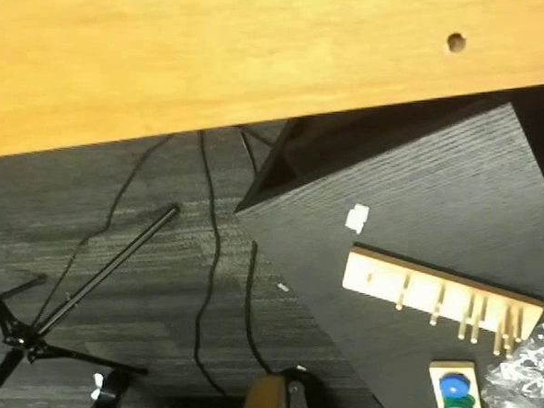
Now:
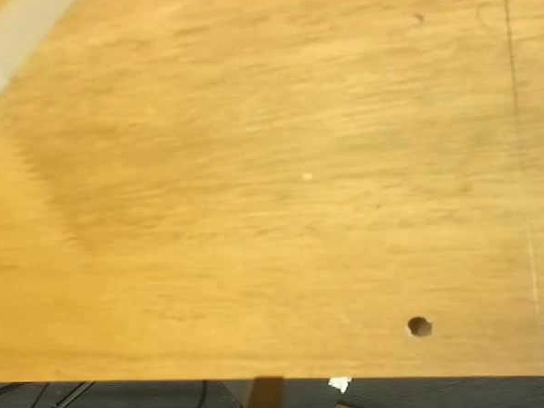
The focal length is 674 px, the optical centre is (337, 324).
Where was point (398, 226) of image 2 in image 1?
out of view
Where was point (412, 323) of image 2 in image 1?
[450, 39]
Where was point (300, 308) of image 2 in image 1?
[361, 33]
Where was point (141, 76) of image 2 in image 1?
out of view
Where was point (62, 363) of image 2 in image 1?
[152, 115]
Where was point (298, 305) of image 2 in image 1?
[359, 31]
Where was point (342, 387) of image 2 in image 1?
[358, 227]
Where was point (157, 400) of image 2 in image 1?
[165, 299]
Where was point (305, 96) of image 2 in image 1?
out of view
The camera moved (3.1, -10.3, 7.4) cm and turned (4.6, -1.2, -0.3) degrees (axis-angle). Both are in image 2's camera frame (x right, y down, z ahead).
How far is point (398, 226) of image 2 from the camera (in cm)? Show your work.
Same point in image 1: out of view, so can't triangulate
Estimated depth ≈ 21.4 cm
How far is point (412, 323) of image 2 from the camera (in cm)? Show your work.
Same point in image 1: (450, 39)
Lens distortion: small
With the camera's turn undone = (450, 39) rotated by (-4.6, 1.2, 0.3) degrees = (462, 101)
Parallax in y = 101 − 323 = -222 px
Pixels from centre = 101 − 324 = -223 px
Depth = (focal length × move down − pixels from centre × move ahead) ÷ parallax = (674 × (-10.3) − (-223) × 7.4) ÷ (-222) = (-6942.2 − (-1650.2)) ÷ (-222) = -5292 ÷ (-222) = 23.8 cm
